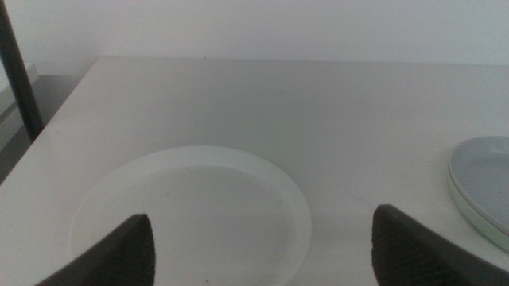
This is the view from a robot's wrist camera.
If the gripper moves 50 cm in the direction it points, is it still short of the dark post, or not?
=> No
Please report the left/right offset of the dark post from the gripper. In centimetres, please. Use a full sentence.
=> Lining my fingers up with the dark post takes a sideways move of 25.3 cm to the left.
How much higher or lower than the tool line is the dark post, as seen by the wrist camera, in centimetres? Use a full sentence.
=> The vertical component of the dark post's offset from the gripper axis, in the wrist image, is 2.9 cm up.
